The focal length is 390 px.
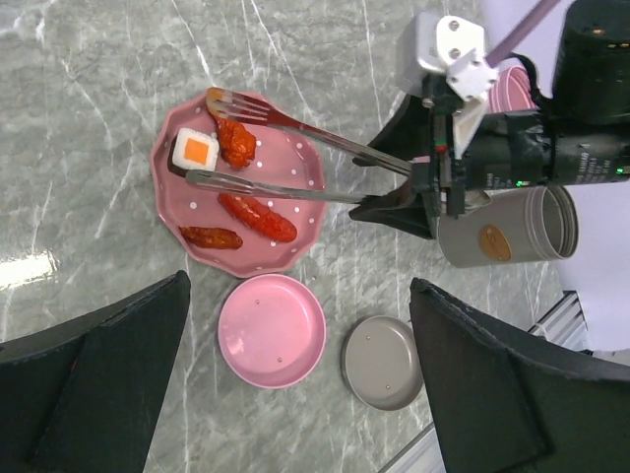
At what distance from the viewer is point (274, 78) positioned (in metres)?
0.461

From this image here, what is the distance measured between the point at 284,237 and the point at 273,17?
28.1 centimetres

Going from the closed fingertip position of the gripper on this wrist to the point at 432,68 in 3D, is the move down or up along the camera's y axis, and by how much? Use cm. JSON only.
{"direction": "up", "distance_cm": 10.8}

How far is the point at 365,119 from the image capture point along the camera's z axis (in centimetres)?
53.9

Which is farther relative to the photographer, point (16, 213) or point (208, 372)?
point (208, 372)

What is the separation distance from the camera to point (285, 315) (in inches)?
16.33

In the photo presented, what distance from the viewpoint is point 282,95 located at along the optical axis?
46.4 cm

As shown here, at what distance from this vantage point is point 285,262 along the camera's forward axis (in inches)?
16.24

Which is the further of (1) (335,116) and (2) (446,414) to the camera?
(1) (335,116)

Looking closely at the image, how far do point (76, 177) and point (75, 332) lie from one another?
0.294 metres

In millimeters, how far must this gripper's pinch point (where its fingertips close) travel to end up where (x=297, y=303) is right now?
278

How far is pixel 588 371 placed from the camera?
0.062 meters

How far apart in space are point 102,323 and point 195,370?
0.974 ft

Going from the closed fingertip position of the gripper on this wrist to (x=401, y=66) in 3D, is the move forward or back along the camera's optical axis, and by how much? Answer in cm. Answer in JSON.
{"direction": "forward", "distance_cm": 7.1}

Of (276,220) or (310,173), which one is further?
(310,173)

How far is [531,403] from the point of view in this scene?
66 millimetres

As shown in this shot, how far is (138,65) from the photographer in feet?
1.220

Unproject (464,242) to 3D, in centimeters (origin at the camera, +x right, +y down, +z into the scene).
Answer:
(22.0, 0.6, 56.3)

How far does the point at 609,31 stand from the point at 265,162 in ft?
1.023

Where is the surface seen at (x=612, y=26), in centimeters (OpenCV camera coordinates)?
(14.9, -10.6, 19.0)

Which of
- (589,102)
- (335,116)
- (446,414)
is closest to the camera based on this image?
(446,414)

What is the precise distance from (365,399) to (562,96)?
368mm

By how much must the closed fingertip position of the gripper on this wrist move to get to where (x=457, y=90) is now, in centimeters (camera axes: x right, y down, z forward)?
(8.3, -9.7, 5.6)

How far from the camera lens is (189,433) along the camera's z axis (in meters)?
0.355

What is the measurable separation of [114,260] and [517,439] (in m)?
0.343

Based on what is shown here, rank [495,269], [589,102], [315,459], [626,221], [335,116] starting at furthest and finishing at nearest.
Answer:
[626,221], [495,269], [335,116], [315,459], [589,102]

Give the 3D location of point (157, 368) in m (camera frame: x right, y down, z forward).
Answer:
(-0.049, 0.041, 0.120)
